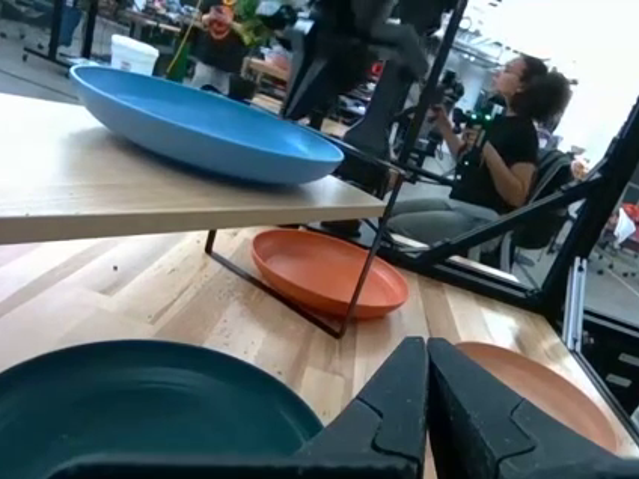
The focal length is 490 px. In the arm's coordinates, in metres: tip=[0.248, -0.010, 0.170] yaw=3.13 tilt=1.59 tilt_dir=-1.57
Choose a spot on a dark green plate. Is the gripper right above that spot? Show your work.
Dark green plate: at (122, 396)
Where the gripper would land: below the picture
Offset right in the picture ≈ -0.126 m
Offset up in the picture ≈ 0.161 m
Picture right, in the arm's axes = (cos(yaw), sin(yaw)) = (cos(3.13), sin(3.13)) = (-1.000, 0.012)
Picture up, in the arm's axes = (-sin(yaw), cos(yaw)) = (-0.012, -1.000)
Move = offset right × picture right + offset up × picture up = -0.126 × (-1.000, 0.012) + 0.161 × (-0.012, -1.000) = (0.124, -0.163) m
New position = tip + move = (0.248, -0.010) + (0.124, -0.163) = (0.372, -0.173) m
Length of the move = √(0.124² + (-0.163)²) = 0.205 m
Lined up (within 0.02 m)? 0.205 ≥ 0.02, so no
